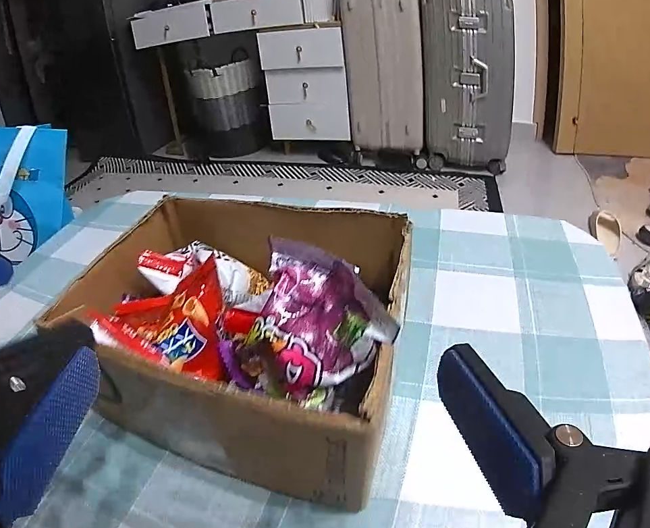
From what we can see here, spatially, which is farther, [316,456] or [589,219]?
[589,219]

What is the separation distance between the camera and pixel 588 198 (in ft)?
4.201

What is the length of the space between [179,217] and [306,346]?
17.0 cm

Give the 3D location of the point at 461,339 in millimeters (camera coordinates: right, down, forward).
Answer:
(99, 55, 285)

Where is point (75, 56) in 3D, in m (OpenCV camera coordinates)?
(-1.194, -1.009, 1.563)

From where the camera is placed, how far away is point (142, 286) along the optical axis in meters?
0.262

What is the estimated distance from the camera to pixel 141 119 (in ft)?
5.638

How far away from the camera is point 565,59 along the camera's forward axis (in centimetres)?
136.9

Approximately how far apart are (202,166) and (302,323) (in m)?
1.681

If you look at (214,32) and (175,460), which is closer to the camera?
(175,460)

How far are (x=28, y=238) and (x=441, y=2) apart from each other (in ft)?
4.410

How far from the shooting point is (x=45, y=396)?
0.067m

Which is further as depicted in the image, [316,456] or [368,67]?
[368,67]

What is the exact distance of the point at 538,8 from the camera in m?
1.400

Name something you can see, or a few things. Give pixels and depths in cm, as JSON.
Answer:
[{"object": "purple packet", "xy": [317, 313], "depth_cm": 18.1}]

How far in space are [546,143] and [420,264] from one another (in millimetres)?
1741

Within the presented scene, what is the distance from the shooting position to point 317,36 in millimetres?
1345

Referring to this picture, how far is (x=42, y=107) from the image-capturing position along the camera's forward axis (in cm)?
186.0
